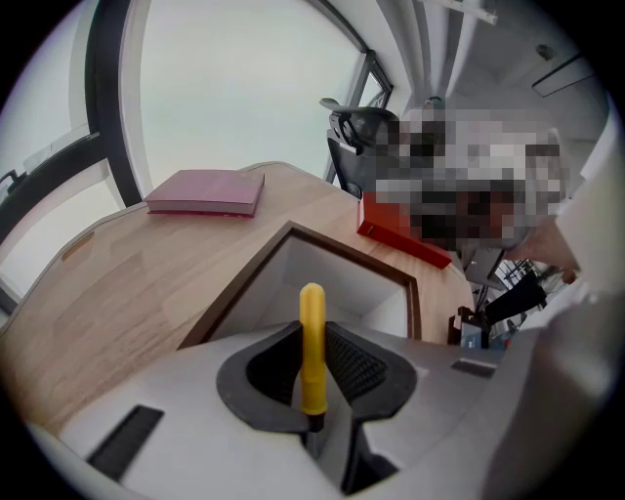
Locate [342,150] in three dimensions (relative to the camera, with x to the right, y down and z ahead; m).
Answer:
(0.145, -0.460, 0.606)

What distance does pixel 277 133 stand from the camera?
2.701ft

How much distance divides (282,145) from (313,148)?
39.4 cm

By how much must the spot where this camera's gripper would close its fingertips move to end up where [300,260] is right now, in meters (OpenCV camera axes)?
(-0.019, -0.042, 0.035)

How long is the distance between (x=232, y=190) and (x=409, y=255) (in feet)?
1.312

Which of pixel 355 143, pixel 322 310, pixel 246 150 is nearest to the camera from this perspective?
pixel 322 310

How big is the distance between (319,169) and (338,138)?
3.566ft

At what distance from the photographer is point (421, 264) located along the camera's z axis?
0.289m

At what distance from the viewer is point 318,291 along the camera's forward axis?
0.107m

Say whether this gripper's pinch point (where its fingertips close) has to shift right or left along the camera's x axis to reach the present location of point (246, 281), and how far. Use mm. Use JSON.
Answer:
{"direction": "left", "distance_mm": 47}

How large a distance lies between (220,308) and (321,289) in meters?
0.070

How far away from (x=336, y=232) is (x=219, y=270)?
0.706 ft

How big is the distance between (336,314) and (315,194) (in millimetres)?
314

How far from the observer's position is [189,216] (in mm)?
229

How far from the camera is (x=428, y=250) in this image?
283 millimetres

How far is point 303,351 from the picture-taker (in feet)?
0.317

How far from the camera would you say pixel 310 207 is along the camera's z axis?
0.334m

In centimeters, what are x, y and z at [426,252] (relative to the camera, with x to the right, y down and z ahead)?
(26.2, 0.7, 28.7)

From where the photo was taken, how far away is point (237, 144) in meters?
0.673

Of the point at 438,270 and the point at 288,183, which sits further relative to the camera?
the point at 288,183

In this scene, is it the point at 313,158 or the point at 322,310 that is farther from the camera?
the point at 313,158

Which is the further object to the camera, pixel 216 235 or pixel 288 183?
pixel 288 183

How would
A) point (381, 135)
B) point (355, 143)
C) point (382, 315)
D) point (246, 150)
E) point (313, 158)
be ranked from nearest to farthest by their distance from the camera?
point (382, 315) < point (381, 135) < point (355, 143) < point (246, 150) < point (313, 158)

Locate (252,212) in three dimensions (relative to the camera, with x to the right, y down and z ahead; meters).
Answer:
(-0.111, -0.069, 0.262)

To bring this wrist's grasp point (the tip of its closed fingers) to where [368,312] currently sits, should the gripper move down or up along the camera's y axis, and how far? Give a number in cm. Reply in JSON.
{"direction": "down", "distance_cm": 2.2}

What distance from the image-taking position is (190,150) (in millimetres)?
502

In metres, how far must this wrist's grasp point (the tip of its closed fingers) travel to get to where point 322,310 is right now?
0.010
